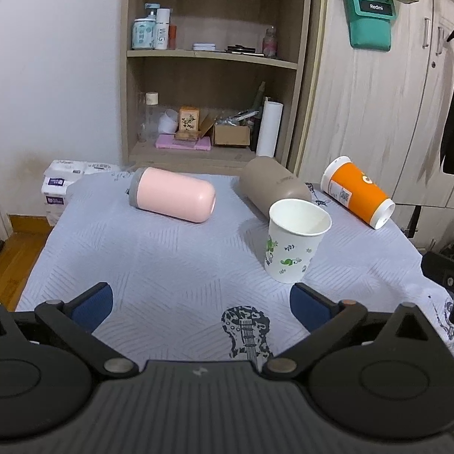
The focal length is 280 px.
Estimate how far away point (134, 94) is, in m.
0.77
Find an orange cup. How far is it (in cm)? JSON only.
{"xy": [358, 192], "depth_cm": 42.5}
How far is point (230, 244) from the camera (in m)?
0.36
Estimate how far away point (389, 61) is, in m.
0.53
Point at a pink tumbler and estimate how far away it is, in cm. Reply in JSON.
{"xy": [174, 194], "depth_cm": 37.4}
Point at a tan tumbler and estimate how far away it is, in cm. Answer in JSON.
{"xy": [273, 186], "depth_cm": 37.5}
